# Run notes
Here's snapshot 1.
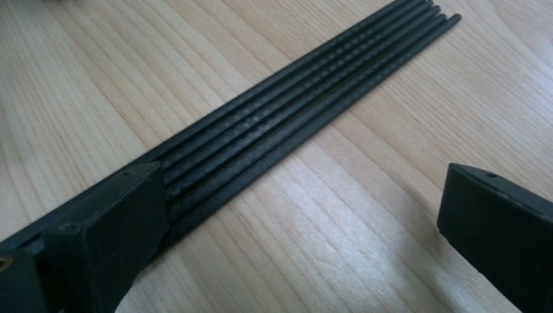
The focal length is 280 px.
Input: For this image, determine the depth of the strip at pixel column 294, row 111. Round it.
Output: 12cm
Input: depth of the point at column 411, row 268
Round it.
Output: 9cm
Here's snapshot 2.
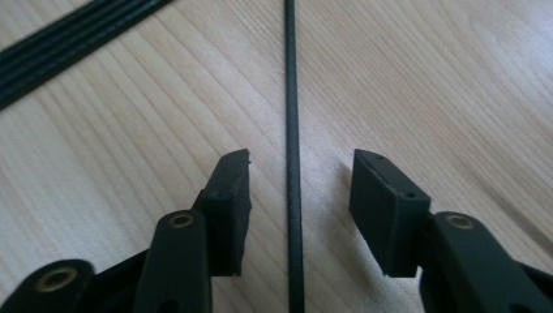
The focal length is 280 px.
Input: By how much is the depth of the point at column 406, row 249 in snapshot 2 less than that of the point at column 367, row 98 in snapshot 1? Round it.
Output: 5cm
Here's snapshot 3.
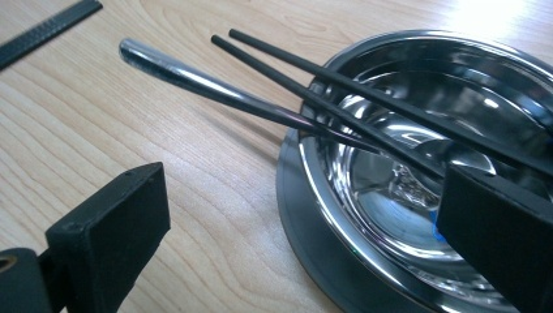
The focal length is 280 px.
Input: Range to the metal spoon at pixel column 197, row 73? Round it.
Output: 9cm
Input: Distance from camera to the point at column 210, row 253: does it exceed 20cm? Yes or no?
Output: no
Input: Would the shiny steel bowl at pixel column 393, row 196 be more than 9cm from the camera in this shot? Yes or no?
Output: yes
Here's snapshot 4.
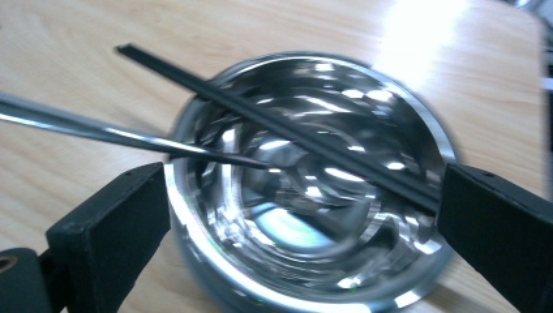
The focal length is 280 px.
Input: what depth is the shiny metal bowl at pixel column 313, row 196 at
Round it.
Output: 16cm
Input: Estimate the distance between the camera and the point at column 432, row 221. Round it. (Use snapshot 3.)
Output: 14cm
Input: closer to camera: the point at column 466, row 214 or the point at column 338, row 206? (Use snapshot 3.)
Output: the point at column 466, row 214
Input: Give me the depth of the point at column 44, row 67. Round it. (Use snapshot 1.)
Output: 13cm
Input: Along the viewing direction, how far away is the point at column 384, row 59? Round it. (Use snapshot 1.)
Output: 13cm
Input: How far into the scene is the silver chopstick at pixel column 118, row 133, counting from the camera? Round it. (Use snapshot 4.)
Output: 11cm
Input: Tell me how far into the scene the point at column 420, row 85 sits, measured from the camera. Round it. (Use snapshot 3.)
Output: 16cm
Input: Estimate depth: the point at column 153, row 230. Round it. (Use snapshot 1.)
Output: 8cm
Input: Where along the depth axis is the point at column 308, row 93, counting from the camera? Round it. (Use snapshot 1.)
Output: 12cm
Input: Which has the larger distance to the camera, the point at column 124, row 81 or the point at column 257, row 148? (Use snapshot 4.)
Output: the point at column 124, row 81
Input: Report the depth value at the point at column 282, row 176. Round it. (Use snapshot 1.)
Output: 11cm
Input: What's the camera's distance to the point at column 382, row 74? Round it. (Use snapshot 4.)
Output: 16cm
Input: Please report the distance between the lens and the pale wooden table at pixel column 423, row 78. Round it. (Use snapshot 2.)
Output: 12cm
